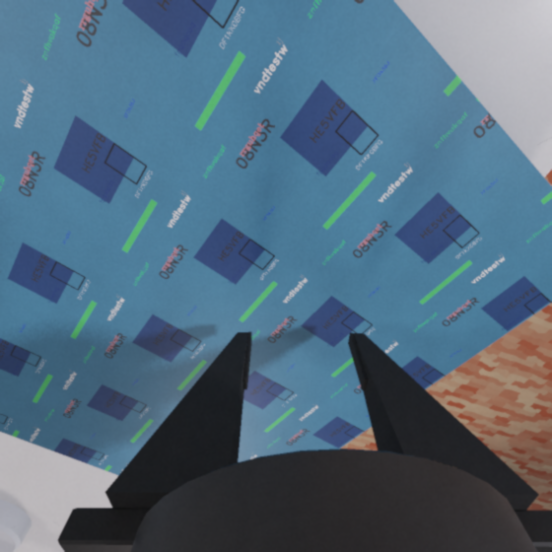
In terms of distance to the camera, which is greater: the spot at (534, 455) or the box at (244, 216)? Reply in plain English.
The spot at (534, 455) is further.
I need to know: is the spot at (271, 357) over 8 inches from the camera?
no
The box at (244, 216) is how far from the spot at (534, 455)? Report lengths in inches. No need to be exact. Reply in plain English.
That's roughly 93 inches.
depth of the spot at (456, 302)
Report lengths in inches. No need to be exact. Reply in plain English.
Approximately 5 inches.
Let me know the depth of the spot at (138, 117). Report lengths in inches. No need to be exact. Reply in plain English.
Looks like 4 inches.
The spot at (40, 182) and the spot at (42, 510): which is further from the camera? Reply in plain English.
The spot at (42, 510) sits farther back.
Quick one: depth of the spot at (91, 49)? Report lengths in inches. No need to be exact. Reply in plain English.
I'd estimate 3 inches.
